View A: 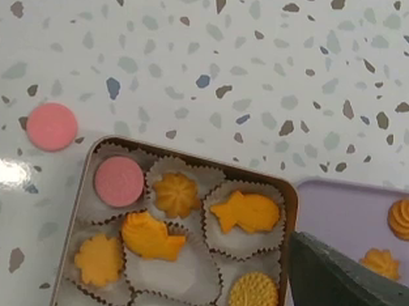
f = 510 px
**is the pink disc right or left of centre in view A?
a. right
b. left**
b.

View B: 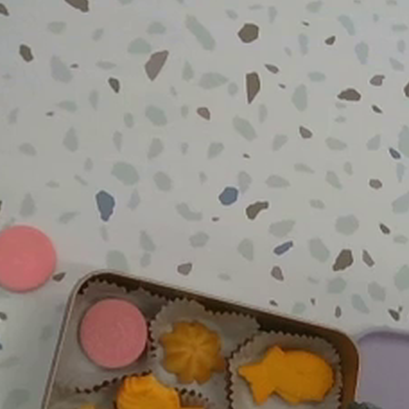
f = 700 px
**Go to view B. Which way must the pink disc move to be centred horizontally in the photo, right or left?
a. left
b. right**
b.

